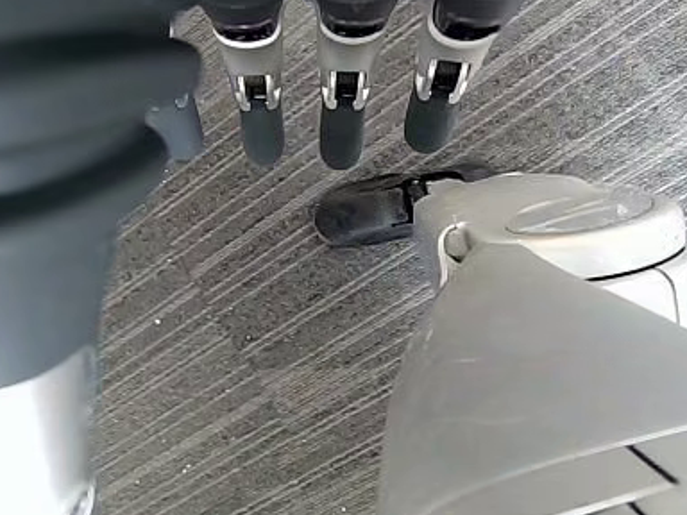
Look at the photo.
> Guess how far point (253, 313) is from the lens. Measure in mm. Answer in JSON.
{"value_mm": 648}
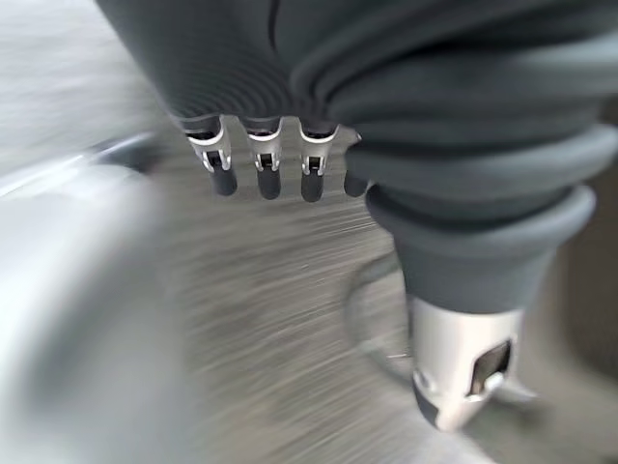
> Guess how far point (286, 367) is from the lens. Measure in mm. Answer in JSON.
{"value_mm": 797}
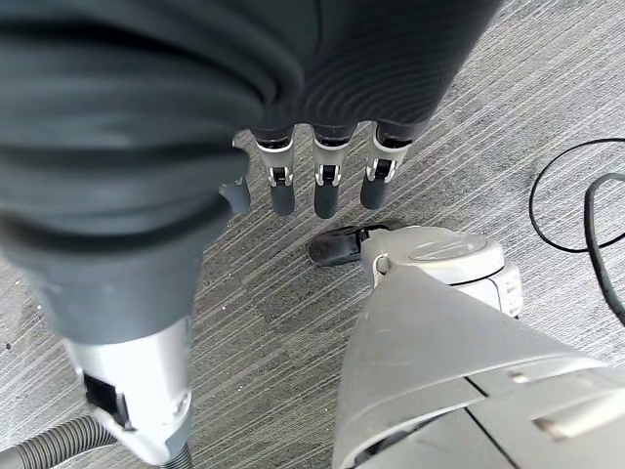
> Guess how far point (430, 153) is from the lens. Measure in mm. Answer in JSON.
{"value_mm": 570}
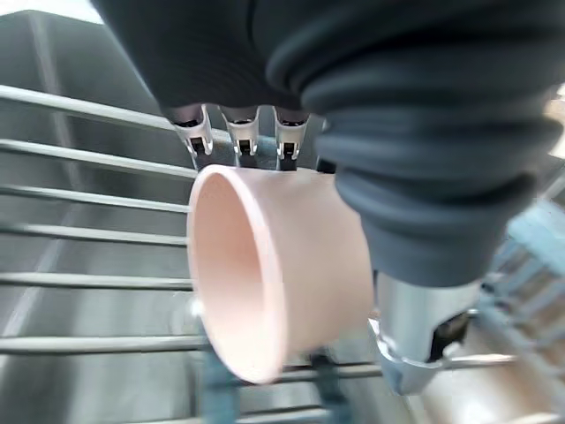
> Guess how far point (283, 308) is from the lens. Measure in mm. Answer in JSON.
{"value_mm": 95}
